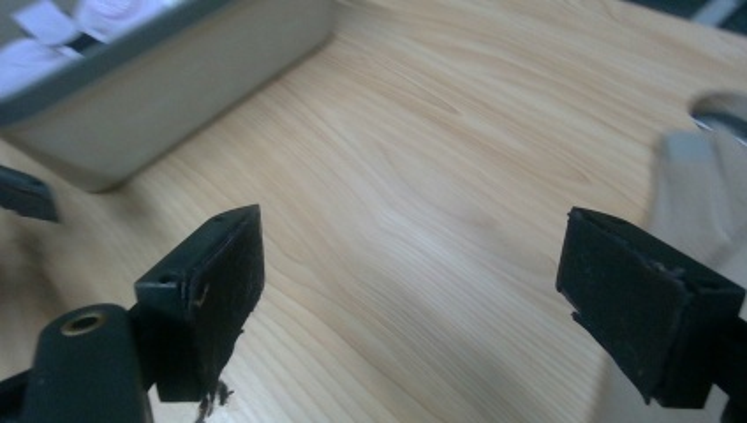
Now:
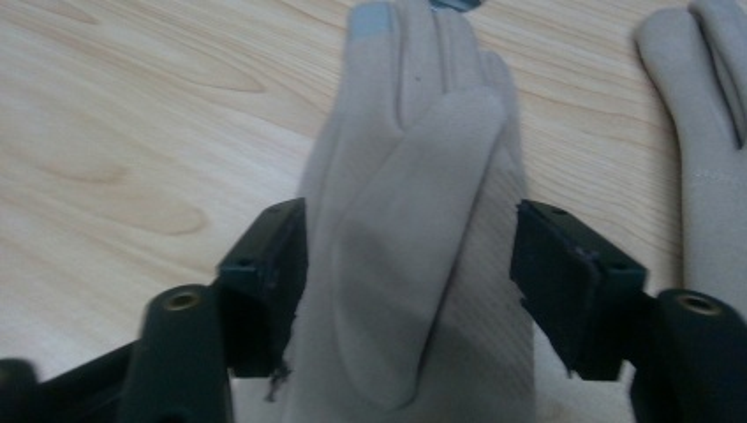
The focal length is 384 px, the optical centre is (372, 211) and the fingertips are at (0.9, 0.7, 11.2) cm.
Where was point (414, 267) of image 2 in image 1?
out of view
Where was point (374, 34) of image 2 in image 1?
[698, 162]
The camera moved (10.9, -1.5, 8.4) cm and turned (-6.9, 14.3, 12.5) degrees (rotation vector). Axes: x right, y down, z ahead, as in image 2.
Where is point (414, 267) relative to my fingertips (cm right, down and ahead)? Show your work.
Match in image 1: out of view, so can't triangulate
Depth by eye ≈ 10.0 cm
Right of the camera = (x − centre x) × depth ÷ focal length = (414 − 372) × 10.0 ÷ 384 = 1.1 cm
Down from the camera = (y − centre y) × depth ÷ focal length = (267 − 211) × 10.0 ÷ 384 = 1.5 cm
From the fingertips = (right, down, depth) − fingertips = (1.1, 1.5, 10.0) − (0.9, 0.7, 11.2) = (0.2, 0.8, -1.2) cm
Between the fingers? yes
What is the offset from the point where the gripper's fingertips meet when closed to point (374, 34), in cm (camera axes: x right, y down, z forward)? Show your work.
Match in image 1: (698, 162)
Lens distortion: small
Without the rotation = (698, 162) rotated by (6.9, -14.3, -12.5) degrees = (547, 73)
Disparity in x = 547 − 374 = 173 px
Pixels from centre = 547 − 372 = 175 px
Depth = (focal length × move right − pixels from centre × move ahead) ÷ disparity = (384 × 10.9 − 175 × 8.4) ÷ 173 = (4185.6 − 1470) ÷ 173 = 2715.6 ÷ 173 = 15.7 cm
Right of the camera = (x − centre x) × depth ÷ focal length = (374 − 372) × 15.7 ÷ 384 = 0.1 cm
Down from the camera = (y − centre y) × depth ÷ focal length = (34 − 211) × 15.7 ÷ 384 = -7.2 cm
From the fingertips = (right, down, depth) − fingertips = (0.1, -7.2, 15.7) − (0.9, 0.7, 11.2) = (-0.8, -7.9, 4.5) cm
Between the fingers? no
